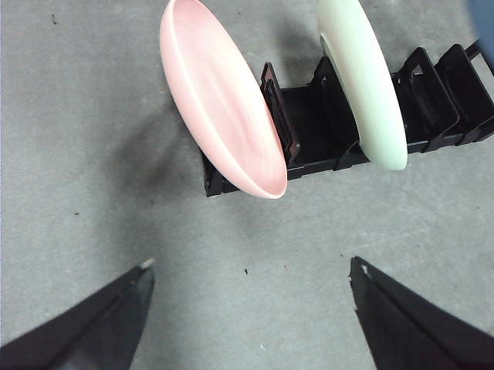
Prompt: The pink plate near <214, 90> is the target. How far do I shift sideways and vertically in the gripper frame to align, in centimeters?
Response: It's 3.5 centimeters left and 4.0 centimeters up in the gripper's frame.

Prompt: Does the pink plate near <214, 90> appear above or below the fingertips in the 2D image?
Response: The pink plate near <214, 90> appears above the fingertips in the 2D image.

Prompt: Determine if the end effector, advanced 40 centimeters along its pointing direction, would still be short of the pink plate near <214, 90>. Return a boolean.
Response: false

